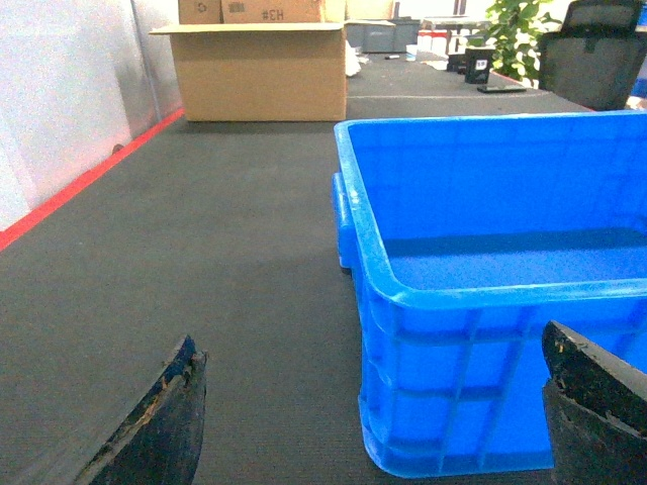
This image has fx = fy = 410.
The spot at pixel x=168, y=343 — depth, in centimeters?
41 centimeters.

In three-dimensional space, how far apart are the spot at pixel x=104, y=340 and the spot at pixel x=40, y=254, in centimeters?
24 centimeters or so.

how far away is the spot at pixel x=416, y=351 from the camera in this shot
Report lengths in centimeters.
That's 22 centimeters.

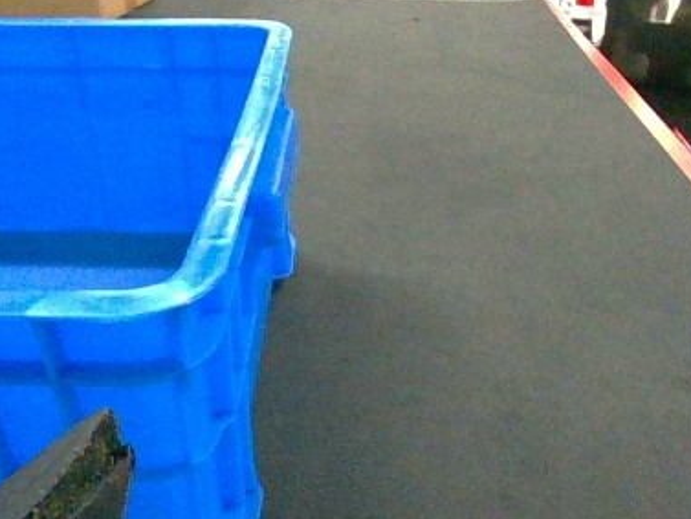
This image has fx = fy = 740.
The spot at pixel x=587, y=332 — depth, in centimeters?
49 centimeters.

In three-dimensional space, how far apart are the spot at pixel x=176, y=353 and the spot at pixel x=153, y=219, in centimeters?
34 centimeters or so.

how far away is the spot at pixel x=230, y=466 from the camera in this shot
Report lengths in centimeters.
That's 29 centimeters.

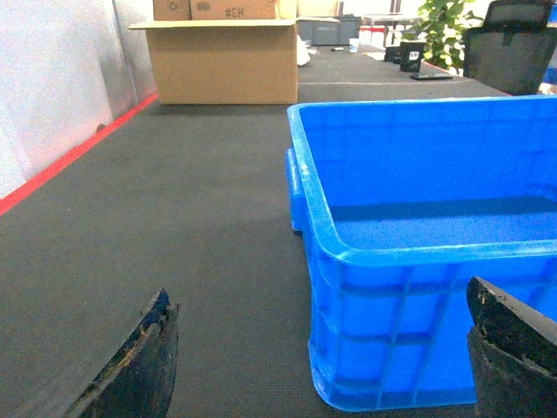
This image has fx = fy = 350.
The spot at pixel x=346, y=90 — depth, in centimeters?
129 centimeters.

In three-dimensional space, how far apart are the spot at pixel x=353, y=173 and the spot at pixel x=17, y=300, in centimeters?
45 centimeters or so.

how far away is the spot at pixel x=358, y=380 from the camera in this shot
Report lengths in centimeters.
That's 27 centimeters.

